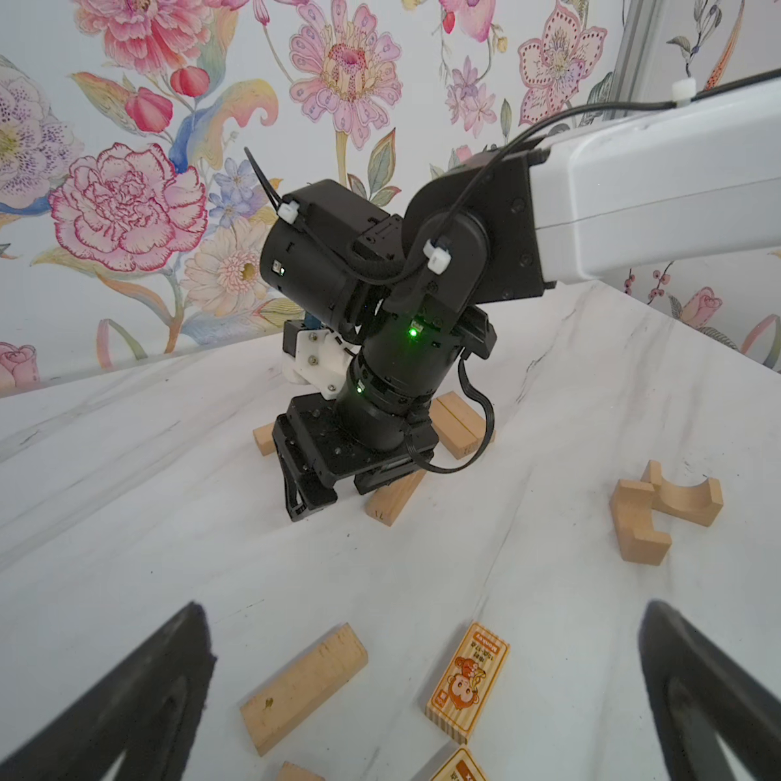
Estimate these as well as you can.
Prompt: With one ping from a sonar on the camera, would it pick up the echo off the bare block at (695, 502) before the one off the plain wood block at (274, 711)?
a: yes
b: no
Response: b: no

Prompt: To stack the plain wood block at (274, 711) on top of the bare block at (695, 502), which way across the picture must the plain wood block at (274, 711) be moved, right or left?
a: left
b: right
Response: b: right

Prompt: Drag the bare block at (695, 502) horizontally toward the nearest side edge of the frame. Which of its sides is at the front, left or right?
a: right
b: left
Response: a: right

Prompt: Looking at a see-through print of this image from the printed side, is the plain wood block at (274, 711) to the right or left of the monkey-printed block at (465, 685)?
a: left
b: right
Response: a: left

